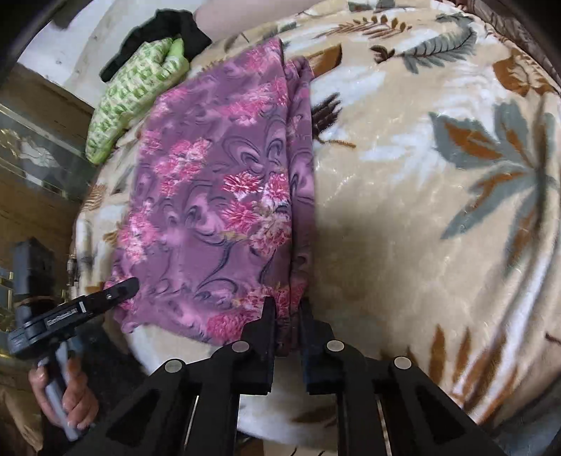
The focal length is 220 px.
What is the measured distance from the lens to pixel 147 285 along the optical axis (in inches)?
6.36

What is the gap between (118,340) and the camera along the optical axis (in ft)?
0.721

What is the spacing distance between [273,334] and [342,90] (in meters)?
0.208

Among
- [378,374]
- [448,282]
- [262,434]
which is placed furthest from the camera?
[262,434]

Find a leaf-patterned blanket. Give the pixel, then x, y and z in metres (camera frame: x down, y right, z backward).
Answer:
[439,175], at (-0.036, 0.101, -0.109)

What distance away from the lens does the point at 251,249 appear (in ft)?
0.427

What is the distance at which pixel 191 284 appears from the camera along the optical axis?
5.62 inches

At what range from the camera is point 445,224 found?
0.098 m

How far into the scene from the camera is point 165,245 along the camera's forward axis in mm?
160

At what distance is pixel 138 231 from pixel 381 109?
243mm

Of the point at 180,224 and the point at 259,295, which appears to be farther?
the point at 180,224

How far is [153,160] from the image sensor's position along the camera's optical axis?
19.2 cm

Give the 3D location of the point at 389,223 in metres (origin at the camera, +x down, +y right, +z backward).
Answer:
(-0.004, 0.063, -0.116)

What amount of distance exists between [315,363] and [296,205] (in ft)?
0.316

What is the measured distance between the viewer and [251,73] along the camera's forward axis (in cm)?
18.3

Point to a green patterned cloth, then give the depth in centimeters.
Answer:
[136,94], 43.2 centimeters

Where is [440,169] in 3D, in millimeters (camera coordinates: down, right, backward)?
(-41, 103, -110)

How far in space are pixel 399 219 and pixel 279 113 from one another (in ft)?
0.371

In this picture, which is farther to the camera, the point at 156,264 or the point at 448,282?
the point at 156,264
